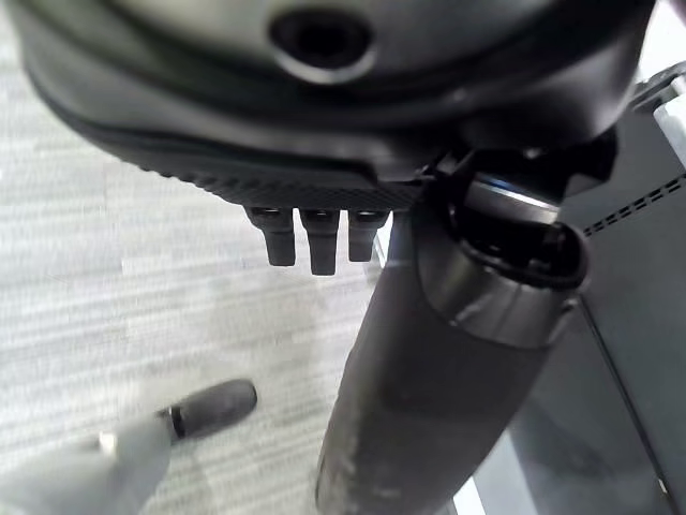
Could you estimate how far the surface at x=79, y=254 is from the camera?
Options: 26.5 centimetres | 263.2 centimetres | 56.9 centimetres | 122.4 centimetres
56.9 centimetres
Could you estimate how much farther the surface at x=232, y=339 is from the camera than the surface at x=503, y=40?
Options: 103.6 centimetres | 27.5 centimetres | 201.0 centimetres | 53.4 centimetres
53.4 centimetres
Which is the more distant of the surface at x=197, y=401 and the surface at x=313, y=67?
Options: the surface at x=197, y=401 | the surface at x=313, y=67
the surface at x=197, y=401
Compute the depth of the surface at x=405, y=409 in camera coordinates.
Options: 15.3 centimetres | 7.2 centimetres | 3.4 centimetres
7.2 centimetres
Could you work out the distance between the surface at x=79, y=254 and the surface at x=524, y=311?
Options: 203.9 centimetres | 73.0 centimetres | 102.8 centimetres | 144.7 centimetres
73.0 centimetres
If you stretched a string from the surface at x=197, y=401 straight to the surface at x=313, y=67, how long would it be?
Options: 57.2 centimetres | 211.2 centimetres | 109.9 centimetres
57.2 centimetres
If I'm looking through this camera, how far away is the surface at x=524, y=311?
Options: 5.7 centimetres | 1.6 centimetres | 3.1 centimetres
5.7 centimetres
